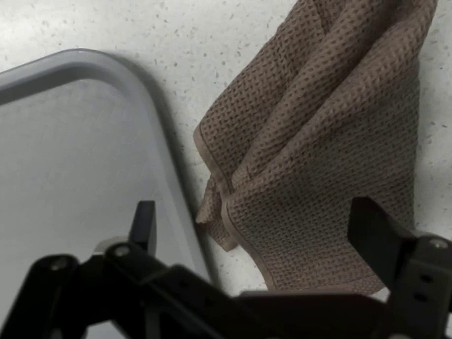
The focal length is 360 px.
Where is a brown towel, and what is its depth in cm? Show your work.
Location: (305, 132)
Edge pixels: (197, 127), (415, 150)
Span in the image = √((415 − 197)² + (150 − 127)²) = 219 px
Physical span ≈ 14.3 cm
Depth = focal length × physical span / span in the image = 360 × 14.3 / 219 = 23.5 cm
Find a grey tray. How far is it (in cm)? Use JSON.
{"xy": [0, 189], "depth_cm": 30.4}
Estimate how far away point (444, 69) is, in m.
0.242
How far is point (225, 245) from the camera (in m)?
0.290
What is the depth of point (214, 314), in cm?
8.0
